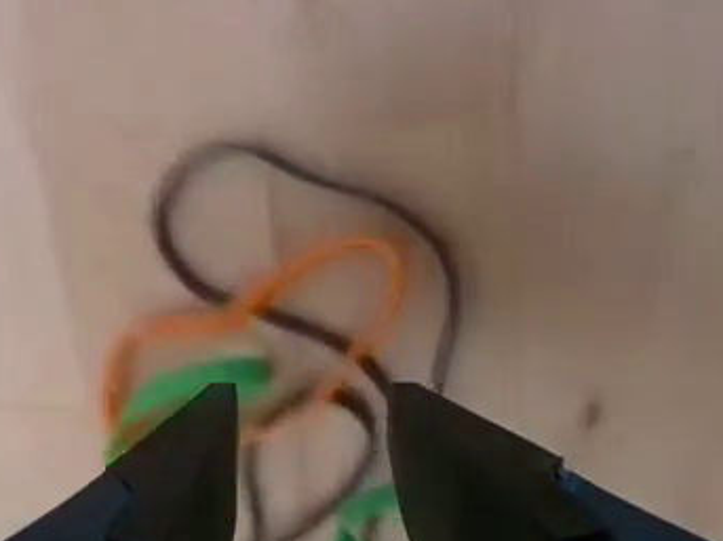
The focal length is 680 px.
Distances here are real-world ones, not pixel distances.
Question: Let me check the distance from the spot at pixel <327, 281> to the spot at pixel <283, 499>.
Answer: 2.1 inches

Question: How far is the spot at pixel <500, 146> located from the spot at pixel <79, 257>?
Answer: 3.5 inches

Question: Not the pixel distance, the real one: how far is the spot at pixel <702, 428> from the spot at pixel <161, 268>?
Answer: 4.3 inches

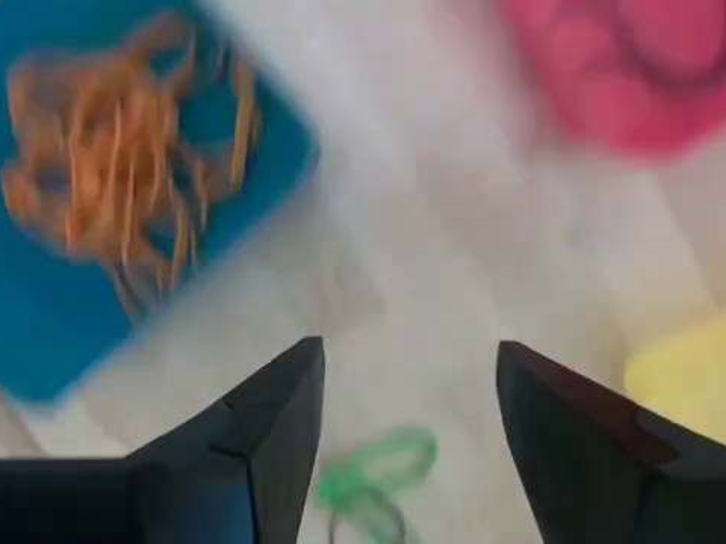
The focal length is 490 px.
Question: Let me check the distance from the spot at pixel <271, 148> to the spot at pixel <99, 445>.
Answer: 8.2 inches

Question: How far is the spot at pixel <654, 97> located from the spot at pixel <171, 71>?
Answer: 8.9 inches

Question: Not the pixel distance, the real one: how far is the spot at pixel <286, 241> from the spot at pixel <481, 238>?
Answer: 3.9 inches

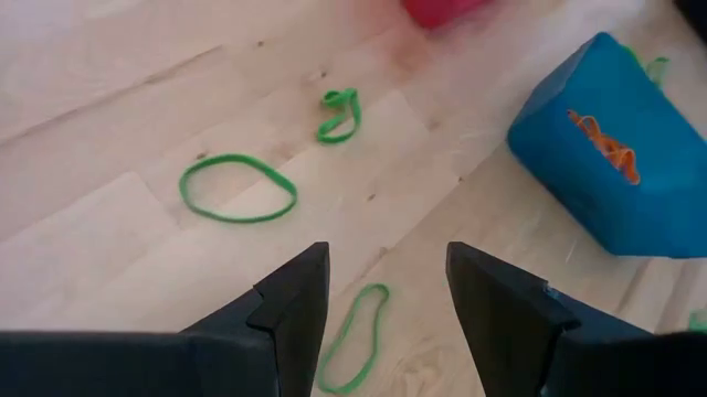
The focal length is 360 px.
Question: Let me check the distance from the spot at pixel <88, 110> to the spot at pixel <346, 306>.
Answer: 7.7 inches

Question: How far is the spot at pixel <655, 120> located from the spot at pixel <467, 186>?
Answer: 8.3 inches

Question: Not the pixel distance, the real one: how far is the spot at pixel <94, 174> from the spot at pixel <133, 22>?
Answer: 4.1 inches

